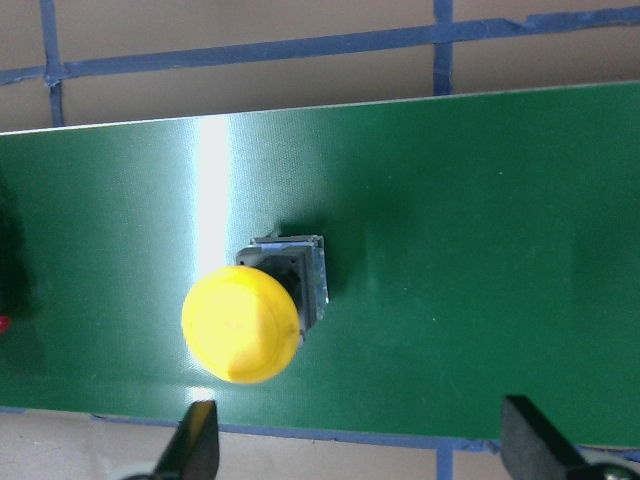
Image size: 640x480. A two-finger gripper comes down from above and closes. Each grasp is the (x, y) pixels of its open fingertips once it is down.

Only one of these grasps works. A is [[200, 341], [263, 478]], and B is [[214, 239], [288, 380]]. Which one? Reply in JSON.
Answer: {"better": "B", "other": "finger_hits_object"}

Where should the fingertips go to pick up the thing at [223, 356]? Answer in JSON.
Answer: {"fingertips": [[211, 243], [315, 369]]}

